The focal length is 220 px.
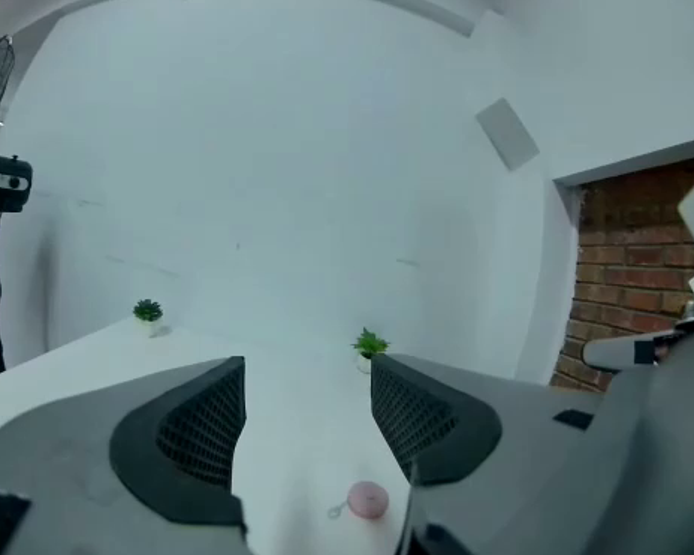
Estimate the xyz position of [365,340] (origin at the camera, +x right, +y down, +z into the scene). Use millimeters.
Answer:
(50, 162, 586)

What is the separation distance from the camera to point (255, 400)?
0.36 meters

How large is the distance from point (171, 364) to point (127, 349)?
103mm

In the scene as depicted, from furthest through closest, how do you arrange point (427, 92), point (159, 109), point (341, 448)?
point (427, 92) → point (159, 109) → point (341, 448)

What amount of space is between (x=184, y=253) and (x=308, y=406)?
47.6cm

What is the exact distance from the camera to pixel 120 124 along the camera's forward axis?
385 millimetres

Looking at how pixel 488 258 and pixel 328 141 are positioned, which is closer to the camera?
pixel 328 141

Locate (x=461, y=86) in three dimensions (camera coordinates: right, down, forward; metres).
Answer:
(0.454, -0.675, 0.635)

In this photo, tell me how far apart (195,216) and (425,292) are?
676 mm

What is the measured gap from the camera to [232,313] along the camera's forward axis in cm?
54.4

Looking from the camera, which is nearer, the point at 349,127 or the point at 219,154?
the point at 219,154

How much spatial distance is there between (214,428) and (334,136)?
66.0cm

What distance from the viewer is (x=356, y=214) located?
1.943 feet

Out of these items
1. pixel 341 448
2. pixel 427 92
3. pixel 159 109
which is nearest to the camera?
pixel 341 448

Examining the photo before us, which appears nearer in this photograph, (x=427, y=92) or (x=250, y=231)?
(x=250, y=231)

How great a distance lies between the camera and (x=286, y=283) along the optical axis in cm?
56.9

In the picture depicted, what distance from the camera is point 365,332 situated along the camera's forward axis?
0.62m

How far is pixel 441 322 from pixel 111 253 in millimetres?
1009

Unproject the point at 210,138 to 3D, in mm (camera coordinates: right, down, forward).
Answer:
(-365, -379, 472)

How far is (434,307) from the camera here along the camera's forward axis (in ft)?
2.21

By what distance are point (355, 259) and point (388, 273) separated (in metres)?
0.10

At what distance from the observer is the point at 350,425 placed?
36.7 cm

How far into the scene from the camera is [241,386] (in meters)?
0.09
